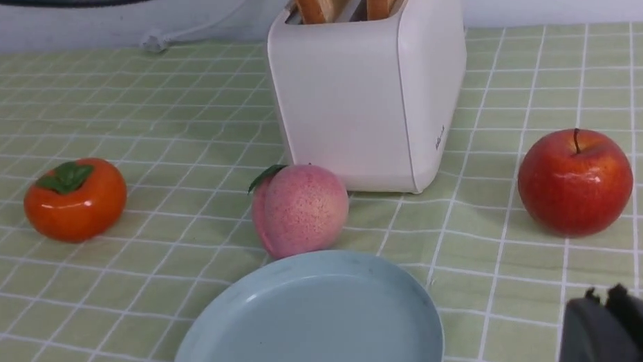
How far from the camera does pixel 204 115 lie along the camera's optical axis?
0.777 metres

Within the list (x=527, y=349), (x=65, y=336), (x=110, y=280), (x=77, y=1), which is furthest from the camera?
(x=110, y=280)

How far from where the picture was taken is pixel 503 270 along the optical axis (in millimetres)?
469

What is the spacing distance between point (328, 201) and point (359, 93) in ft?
0.290

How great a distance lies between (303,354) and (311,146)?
0.583 ft

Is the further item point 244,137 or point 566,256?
point 244,137

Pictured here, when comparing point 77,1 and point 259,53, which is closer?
point 77,1

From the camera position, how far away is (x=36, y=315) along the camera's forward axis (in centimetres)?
54.8

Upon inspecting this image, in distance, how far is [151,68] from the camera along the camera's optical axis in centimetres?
92.5

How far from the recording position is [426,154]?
0.518m

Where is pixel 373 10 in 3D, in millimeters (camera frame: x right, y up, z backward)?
(41, 134, -492)

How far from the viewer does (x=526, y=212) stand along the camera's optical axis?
517 millimetres

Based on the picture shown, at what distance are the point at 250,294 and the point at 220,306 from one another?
0.026 m

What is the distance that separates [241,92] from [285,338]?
422mm

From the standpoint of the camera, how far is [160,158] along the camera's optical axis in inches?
28.21

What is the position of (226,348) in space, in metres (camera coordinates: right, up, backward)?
(-0.069, -0.123, -0.463)

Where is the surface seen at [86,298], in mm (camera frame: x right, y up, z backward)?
(-201, -101, -551)

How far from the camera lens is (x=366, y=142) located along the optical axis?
1.689 feet

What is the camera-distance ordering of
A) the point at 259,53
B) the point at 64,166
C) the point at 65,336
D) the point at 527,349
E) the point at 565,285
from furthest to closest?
the point at 259,53
the point at 64,166
the point at 65,336
the point at 565,285
the point at 527,349

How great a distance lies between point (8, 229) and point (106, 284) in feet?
0.563

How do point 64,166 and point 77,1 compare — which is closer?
point 77,1

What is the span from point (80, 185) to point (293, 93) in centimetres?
22.9

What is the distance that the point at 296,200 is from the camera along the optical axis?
0.487 m
